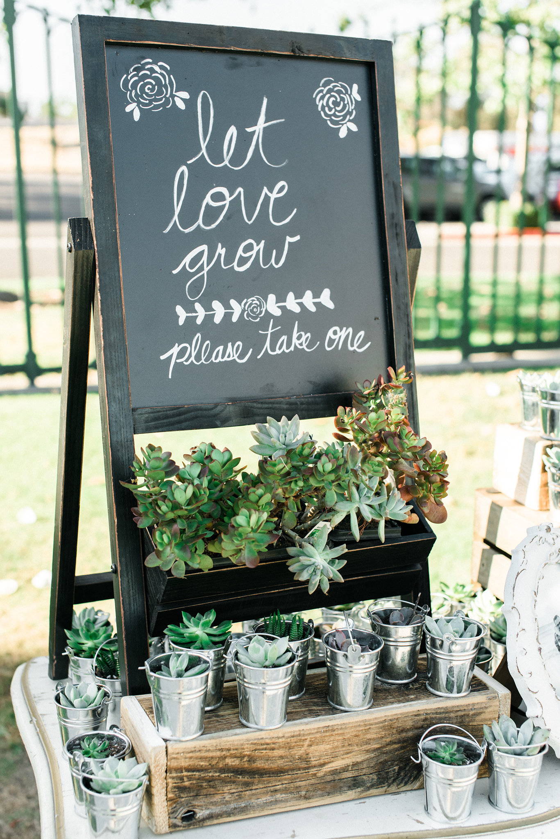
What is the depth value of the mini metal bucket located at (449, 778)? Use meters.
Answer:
1.004
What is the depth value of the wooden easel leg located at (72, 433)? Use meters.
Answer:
1.196
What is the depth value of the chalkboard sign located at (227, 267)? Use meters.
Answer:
1.180
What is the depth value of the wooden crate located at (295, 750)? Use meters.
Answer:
1.027
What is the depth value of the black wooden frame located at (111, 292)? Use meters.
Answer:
1.121
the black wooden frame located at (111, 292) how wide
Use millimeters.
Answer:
315
